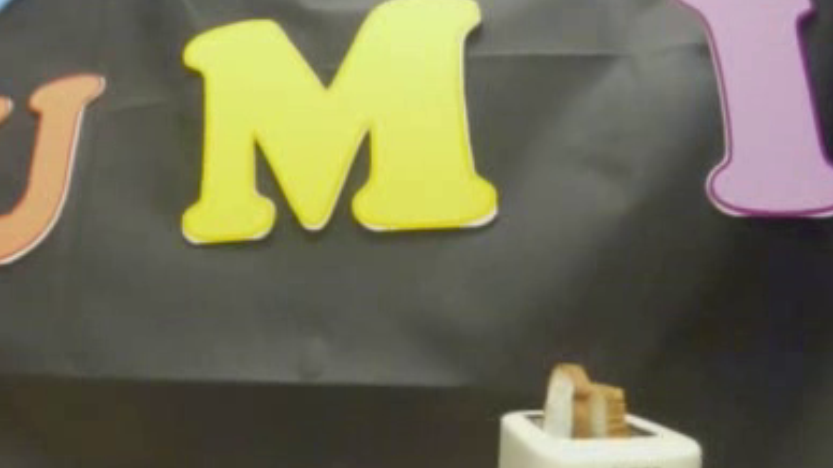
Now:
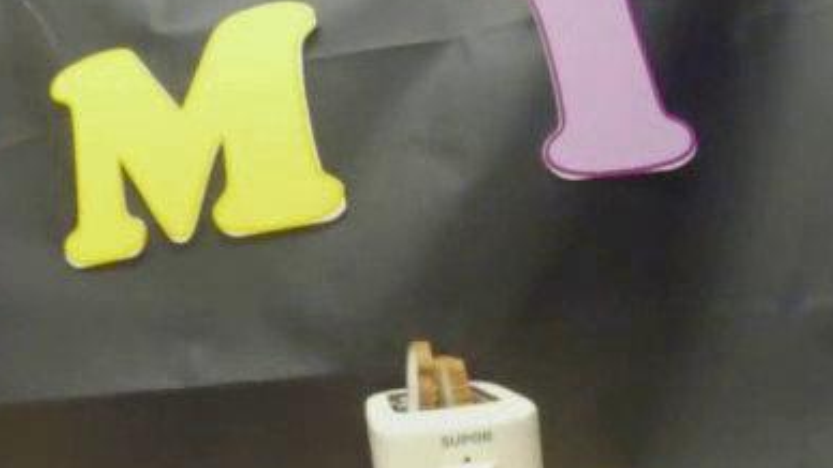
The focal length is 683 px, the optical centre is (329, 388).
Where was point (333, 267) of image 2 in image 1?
[475, 274]
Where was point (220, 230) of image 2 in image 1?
[357, 222]
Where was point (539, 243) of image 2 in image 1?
[690, 275]
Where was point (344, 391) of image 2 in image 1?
[472, 405]
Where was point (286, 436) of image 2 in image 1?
[402, 445]
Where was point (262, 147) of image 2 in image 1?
[413, 140]
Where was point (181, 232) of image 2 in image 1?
[314, 220]
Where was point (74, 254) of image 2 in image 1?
[192, 229]
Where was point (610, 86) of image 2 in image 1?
[777, 124]
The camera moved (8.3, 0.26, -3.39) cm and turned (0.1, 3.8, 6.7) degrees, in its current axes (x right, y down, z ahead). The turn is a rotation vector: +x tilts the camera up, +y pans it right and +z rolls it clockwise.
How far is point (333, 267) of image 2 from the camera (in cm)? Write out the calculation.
Match in image 1: (475, 274)
Lens distortion: too large to triangulate
Depth by eye ≈ 69.9 cm
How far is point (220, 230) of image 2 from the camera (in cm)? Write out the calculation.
Match in image 1: (357, 222)
Lens distortion: too large to triangulate
Depth by eye ≈ 73.2 cm
